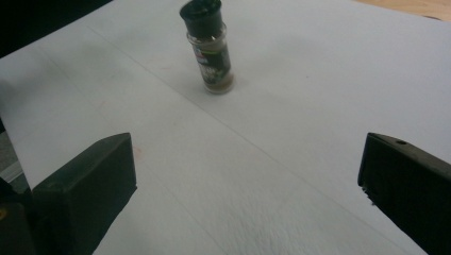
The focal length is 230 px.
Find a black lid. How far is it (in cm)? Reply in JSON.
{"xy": [201, 12], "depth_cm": 21.4}
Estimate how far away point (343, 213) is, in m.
0.191
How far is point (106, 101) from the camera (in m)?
0.321
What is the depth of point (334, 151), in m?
0.223
